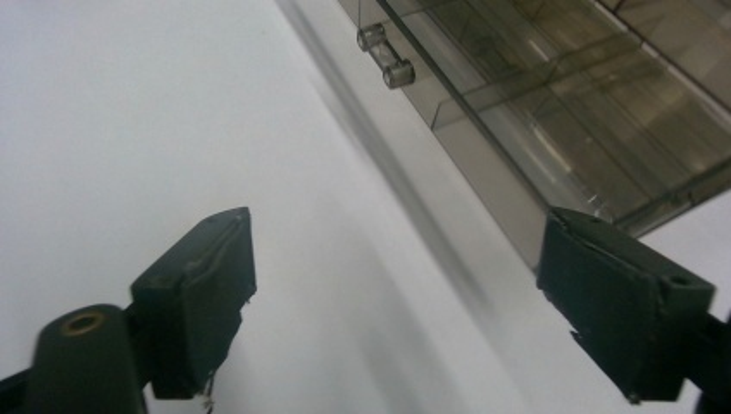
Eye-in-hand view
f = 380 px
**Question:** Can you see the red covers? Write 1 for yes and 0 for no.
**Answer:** 0

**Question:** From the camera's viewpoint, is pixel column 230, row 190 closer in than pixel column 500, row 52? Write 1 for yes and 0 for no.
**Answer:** 1

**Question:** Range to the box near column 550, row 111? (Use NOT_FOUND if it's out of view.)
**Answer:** 20.0 centimeters

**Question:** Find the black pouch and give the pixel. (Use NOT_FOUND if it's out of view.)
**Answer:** NOT_FOUND

